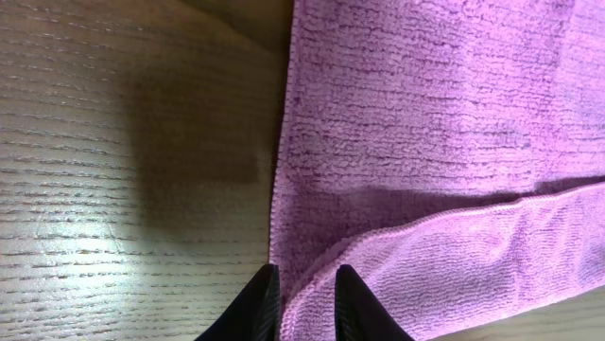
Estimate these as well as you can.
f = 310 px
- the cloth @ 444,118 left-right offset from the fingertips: 6.9 centimetres to the right
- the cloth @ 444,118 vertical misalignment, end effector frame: 2.9 centimetres up
